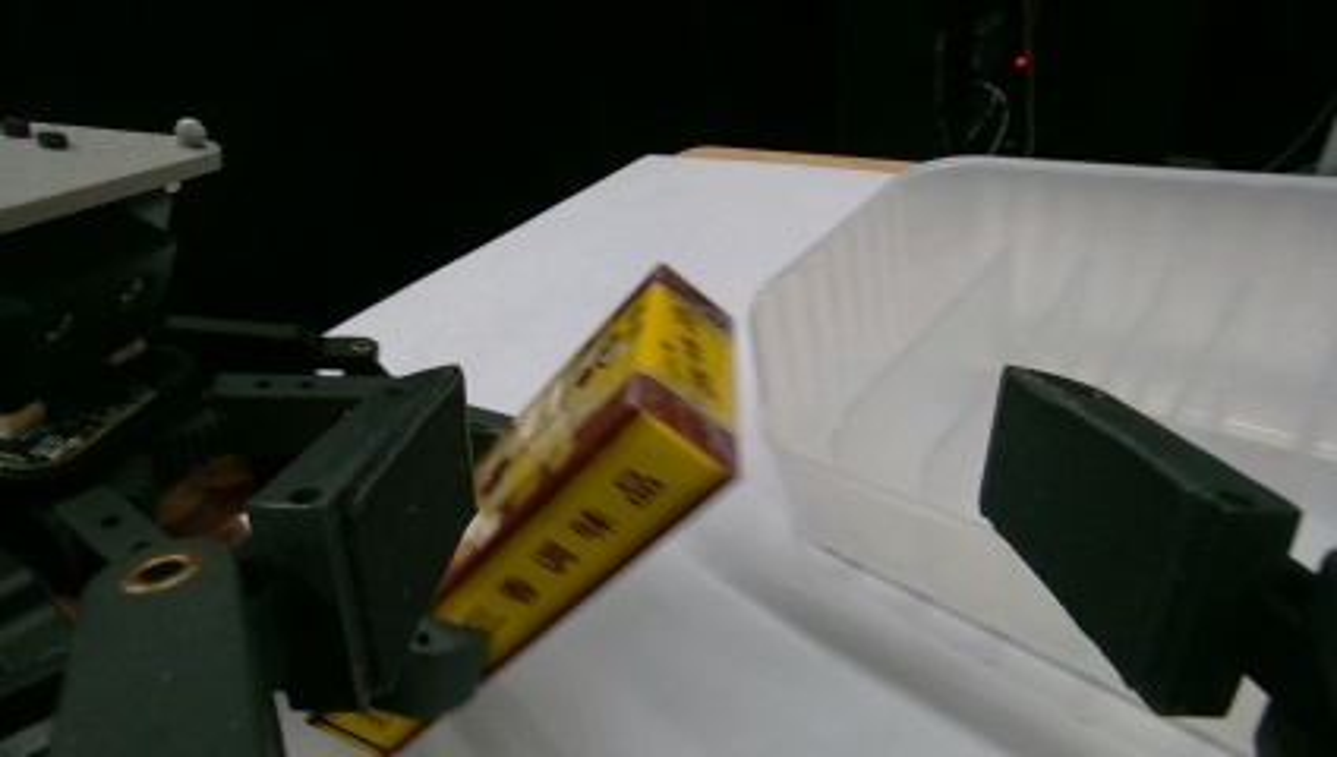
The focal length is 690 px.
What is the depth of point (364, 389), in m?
0.18
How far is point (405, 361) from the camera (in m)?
0.43
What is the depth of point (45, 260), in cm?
13.9
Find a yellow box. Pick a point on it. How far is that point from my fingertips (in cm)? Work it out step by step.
Where the fingertips would meet: at (721, 418), depth ≈ 11.2 cm
Yellow box: at (616, 455), depth ≈ 11.0 cm
Ahead = object depth - fingertip depth = 11.0 - 11.2 = -0.2 cm
Right of the fingertips ≈ -1.7 cm
Down from the fingertips ≈ 0.6 cm
Straight-line distance = √(ahead² + right² + down²) = √((-0.2)² + (-1.7)² + 0.6²) = 1.8 cm
